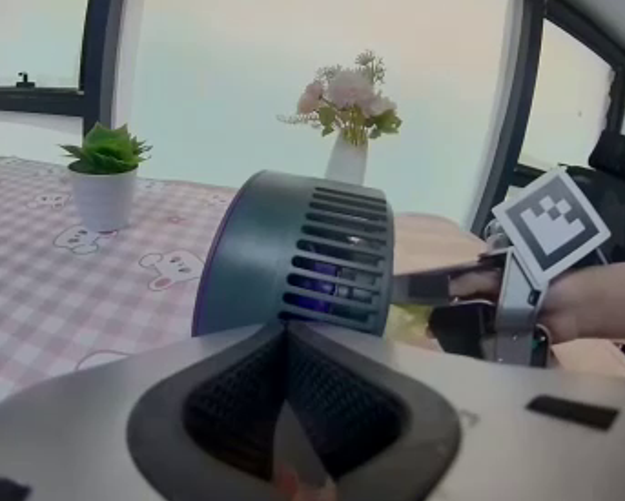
Measured from the camera, the fan at (x=312, y=255) is 12.9cm away.
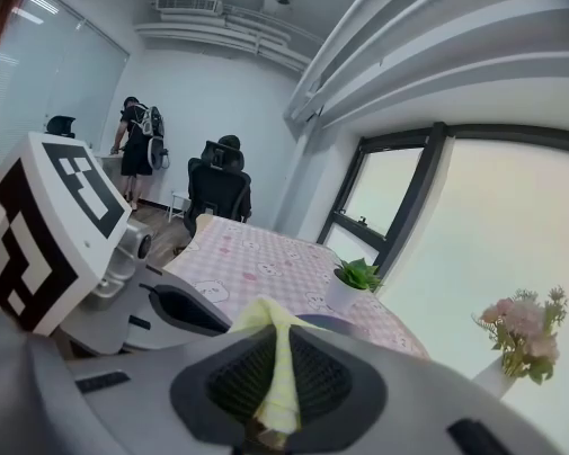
Measured from the camera, the surface at (x=172, y=198) is 216.8cm away.
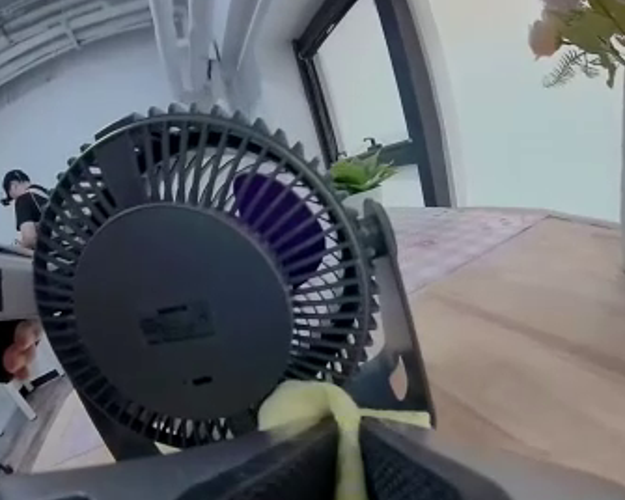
Measured from the camera, the fan at (x=206, y=293) is 8.9cm away.
